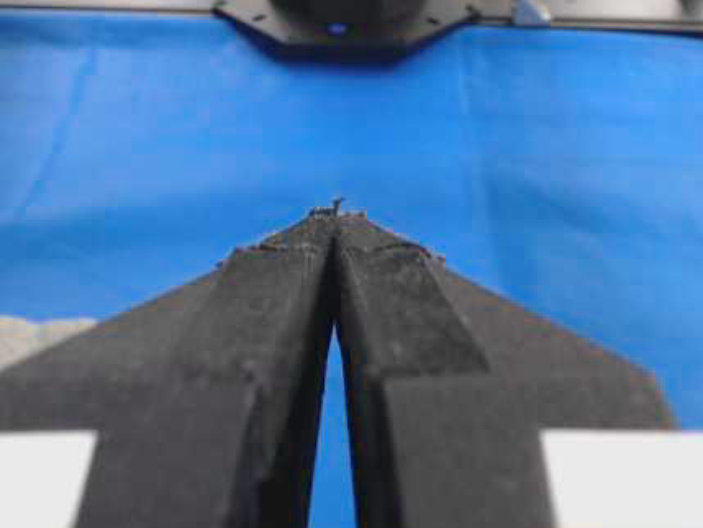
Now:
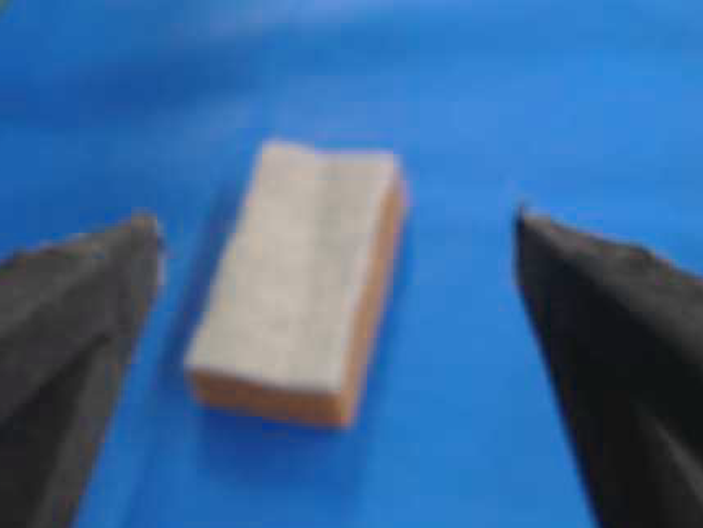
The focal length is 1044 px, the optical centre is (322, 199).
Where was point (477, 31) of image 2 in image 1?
[179, 222]
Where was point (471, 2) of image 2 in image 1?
[174, 199]
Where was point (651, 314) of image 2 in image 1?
on the gripper
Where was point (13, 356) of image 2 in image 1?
on the gripper
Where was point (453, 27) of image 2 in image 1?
[158, 219]
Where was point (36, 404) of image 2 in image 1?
on the gripper
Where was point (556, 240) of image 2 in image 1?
on the gripper
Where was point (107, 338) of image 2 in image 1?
on the gripper
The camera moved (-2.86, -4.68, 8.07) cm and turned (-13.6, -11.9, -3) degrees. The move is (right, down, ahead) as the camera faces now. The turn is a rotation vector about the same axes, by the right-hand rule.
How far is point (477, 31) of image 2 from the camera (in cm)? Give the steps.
Same point in image 1: (179, 222)
Lens distortion: small
Corrected for the turn = (179, 222) rotated by (13.6, 11.9, 3) degrees = (403, -31)
Shift in x = 403 − 477 = -74 px
Pixels from centre = 403 − 322 = 81 px
Depth = (focal length × move right − pixels from centre × move ahead) / shift = (1044 × (-2.86) − 81 × 8.07) / (-74) = (-2985.84 − 653.67) / (-74) = -3639.51 / (-74) = 49.2 cm
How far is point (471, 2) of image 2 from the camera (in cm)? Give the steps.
Same point in image 1: (174, 199)
Lens distortion: small
Corrected for the turn = (174, 199) rotated by (13.6, 11.9, 3) degrees = (399, -56)
Shift in x = 399 − 471 = -72 px
Pixels from centre = 399 − 322 = 77 px
Depth = (focal length × move right − pixels from centre × move ahead) / shift = (1044 × (-2.86) − 77 × 8.07) / (-72) = (-2985.84 − 621.39) / (-72) = -3607.23 / (-72) = 50.1 cm
